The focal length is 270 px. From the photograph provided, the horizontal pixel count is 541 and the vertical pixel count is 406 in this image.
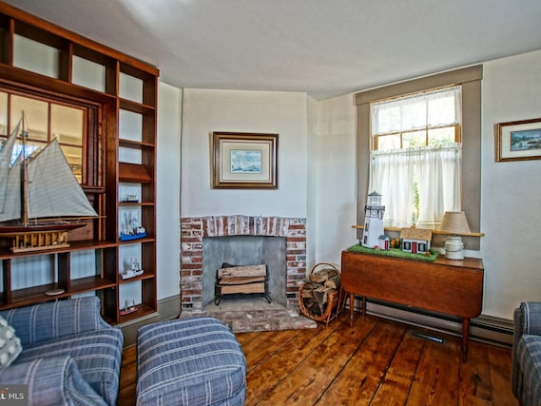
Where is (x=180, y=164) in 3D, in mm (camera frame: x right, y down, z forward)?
(-914, -384, 2757)

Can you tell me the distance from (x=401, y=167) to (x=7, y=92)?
315 cm

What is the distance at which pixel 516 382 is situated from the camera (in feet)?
5.20

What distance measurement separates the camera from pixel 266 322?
8.31 feet

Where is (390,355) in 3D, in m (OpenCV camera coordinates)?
(0.91, 1.16, 2.12)

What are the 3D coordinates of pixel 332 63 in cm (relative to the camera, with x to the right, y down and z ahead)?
(51, -116, 229)

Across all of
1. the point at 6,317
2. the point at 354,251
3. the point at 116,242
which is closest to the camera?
the point at 6,317

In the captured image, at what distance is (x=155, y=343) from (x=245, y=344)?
1011 millimetres

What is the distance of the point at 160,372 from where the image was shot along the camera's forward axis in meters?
1.22

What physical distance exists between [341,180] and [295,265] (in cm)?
107

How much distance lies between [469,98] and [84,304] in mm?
3271

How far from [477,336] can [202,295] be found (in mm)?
2476

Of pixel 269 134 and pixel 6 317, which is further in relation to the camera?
pixel 269 134

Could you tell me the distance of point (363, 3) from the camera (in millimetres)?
1585

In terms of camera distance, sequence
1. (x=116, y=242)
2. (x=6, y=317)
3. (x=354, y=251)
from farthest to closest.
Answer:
(x=354, y=251) > (x=116, y=242) > (x=6, y=317)

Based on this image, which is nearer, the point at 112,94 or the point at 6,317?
the point at 6,317

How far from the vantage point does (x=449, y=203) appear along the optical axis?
8.08 ft

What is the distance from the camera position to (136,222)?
2.47 meters

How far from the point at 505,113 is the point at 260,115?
6.88ft

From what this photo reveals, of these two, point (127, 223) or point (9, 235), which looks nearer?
point (9, 235)

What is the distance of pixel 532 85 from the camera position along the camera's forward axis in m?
2.17

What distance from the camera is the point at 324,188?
10.4 ft

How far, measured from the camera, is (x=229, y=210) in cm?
277
